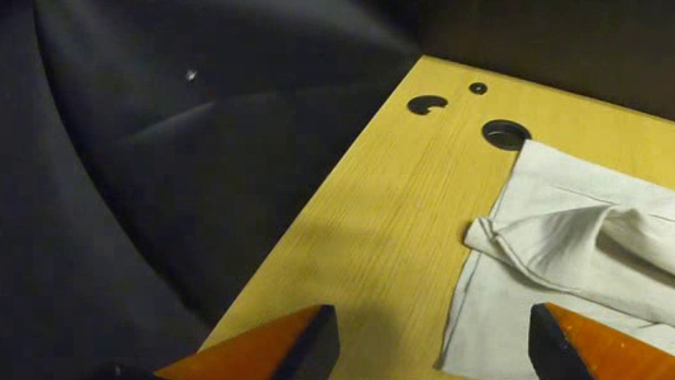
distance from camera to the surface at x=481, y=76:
19 in
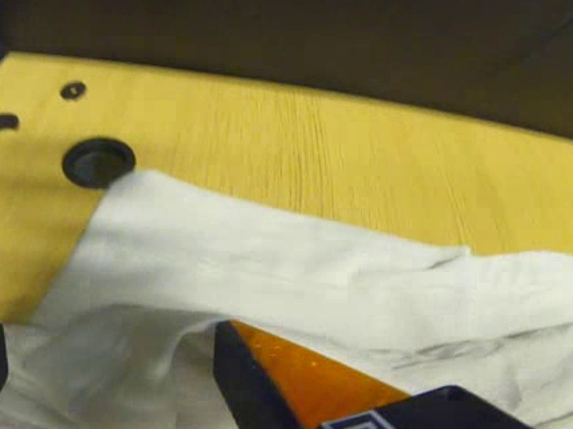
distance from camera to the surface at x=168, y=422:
7 in
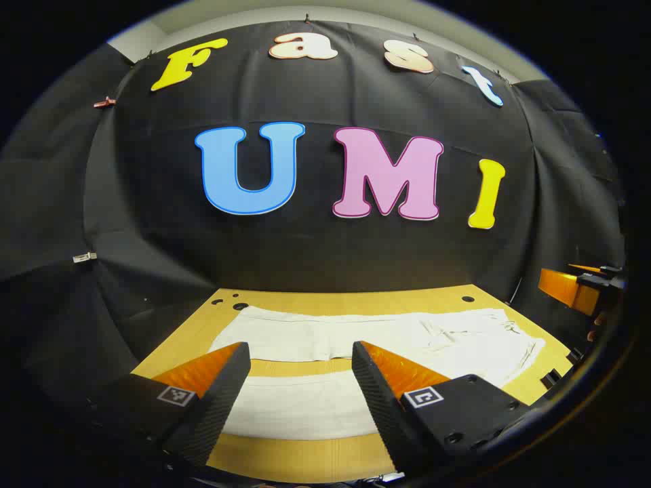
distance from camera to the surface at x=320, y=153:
22 in
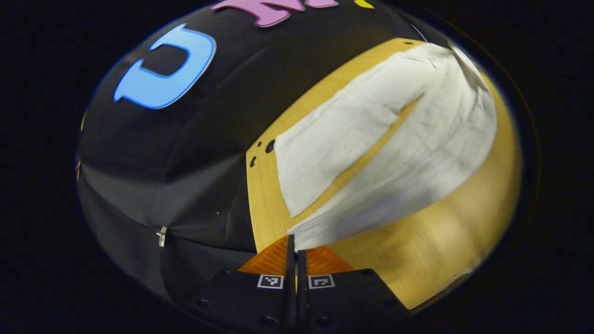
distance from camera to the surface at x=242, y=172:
25 in
